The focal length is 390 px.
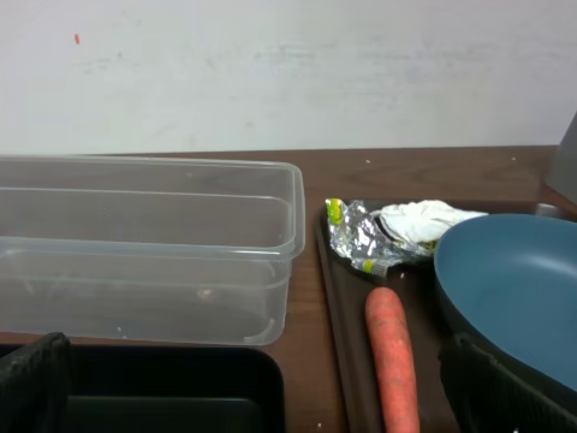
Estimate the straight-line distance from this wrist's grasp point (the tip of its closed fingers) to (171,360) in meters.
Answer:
0.170

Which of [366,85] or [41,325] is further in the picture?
[366,85]

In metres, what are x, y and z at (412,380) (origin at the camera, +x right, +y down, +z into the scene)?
(0.080, 0.107, 0.258)

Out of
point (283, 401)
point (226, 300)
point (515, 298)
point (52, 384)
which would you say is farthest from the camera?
point (515, 298)

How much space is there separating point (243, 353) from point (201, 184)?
0.550ft

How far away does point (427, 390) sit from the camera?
0.273m

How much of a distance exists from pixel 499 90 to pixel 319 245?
422 millimetres

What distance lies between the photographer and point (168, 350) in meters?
0.240

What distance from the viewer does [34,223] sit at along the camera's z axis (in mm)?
374

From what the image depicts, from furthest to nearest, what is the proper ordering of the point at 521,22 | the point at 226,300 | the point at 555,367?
the point at 521,22 > the point at 555,367 > the point at 226,300

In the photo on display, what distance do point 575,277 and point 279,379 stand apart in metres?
0.296

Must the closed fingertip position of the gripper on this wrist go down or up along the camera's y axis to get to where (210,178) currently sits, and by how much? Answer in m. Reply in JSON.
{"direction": "up", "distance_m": 0.068}

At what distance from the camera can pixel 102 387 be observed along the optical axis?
0.249 metres

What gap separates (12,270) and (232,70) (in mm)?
400

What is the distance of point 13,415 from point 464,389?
95mm

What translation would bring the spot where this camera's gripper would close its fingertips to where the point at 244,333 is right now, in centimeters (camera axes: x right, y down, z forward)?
(-2.5, 5.4, 19.7)

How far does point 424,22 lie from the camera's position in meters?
0.547

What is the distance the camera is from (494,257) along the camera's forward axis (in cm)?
37.4

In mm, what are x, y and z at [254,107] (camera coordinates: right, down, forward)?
(-52, -162, 581)

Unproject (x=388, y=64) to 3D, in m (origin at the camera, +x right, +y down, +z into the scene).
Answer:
(0.143, -0.219, 0.571)

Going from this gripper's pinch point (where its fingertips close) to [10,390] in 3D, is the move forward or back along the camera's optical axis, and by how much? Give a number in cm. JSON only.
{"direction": "back", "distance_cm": 2.7}

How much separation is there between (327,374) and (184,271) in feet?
0.414

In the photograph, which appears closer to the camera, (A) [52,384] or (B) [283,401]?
(A) [52,384]

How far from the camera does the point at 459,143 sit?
65.7 centimetres

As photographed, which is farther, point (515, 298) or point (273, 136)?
point (273, 136)

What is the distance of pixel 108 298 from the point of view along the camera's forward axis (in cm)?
26.8

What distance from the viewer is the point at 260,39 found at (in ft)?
1.742
